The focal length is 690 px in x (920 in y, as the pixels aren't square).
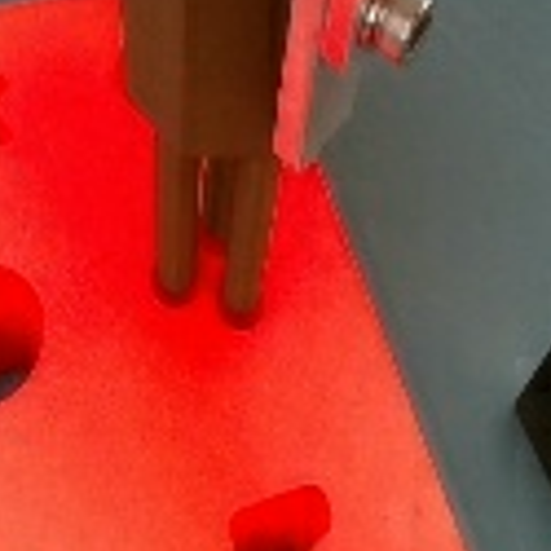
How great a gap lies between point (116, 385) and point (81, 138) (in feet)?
0.229

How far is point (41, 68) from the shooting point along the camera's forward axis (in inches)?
9.25

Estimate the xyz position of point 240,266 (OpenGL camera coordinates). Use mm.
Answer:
(-9, 2, -181)

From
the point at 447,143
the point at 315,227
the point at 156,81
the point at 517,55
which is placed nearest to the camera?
the point at 156,81

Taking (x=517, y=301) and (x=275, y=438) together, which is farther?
(x=517, y=301)

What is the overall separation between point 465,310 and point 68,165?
0.157 metres

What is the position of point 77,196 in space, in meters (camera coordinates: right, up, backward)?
(-0.063, 0.019, -0.214)

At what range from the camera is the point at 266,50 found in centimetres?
13.0

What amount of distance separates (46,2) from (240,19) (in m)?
0.155

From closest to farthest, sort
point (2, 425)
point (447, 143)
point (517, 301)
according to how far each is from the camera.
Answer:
point (2, 425) < point (517, 301) < point (447, 143)

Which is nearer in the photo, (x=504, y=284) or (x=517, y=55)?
(x=504, y=284)

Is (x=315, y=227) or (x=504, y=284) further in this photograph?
(x=504, y=284)

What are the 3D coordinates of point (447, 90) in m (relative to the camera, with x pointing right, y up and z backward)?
(0.080, 0.066, -0.332)

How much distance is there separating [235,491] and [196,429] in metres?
0.016

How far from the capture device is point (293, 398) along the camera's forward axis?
0.195 m

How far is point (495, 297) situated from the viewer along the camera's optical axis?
284mm

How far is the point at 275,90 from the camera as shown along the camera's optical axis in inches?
5.38

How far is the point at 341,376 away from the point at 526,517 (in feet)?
0.290

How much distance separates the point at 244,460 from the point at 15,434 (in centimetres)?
6.1

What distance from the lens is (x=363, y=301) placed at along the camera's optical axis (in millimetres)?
212

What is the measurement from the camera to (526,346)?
277 millimetres

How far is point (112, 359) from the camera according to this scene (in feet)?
0.631

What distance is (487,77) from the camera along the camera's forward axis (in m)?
0.339
